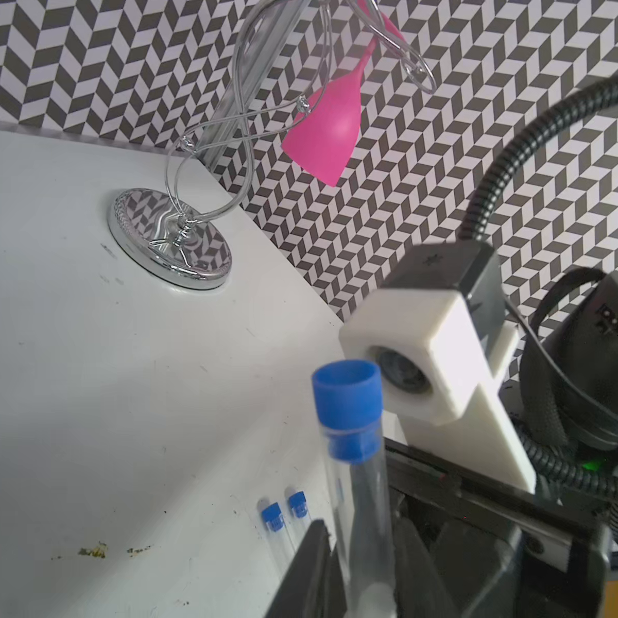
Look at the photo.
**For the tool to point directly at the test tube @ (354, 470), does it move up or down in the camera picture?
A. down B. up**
B. up

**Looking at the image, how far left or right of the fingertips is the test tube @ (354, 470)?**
0.1 inches to the right.

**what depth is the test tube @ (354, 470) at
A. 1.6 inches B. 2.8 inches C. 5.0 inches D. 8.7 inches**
B. 2.8 inches

